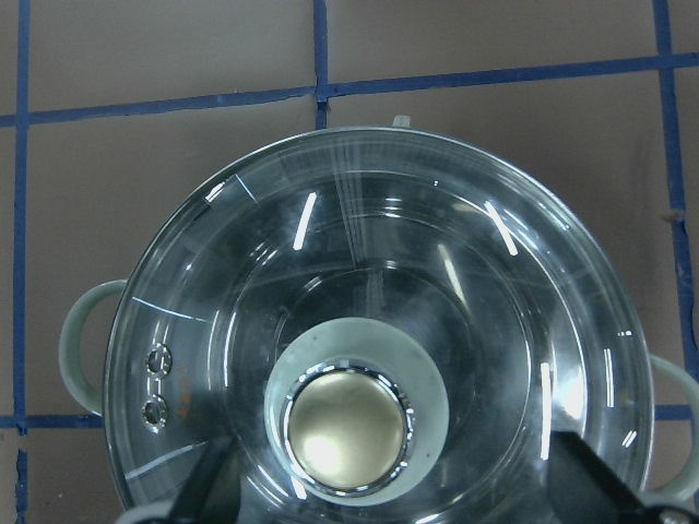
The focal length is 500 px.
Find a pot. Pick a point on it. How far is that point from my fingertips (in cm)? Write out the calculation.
Where the fingertips would meet: at (390, 448), depth ≈ 16.0 cm
Pot: at (367, 390), depth ≈ 16.1 cm
Ahead = object depth - fingertip depth = 16.1 - 16.0 = 0.1 cm
Right of the fingertips ≈ -0.7 cm
Down from the fingertips ≈ -1.8 cm
Total distance = √(ahead² + right² + down²) = √(0.1² + (-0.7)² + (-1.8)²) = 1.9 cm
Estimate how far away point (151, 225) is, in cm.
38.3
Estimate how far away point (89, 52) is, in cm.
40.0
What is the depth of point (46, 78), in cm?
40.3
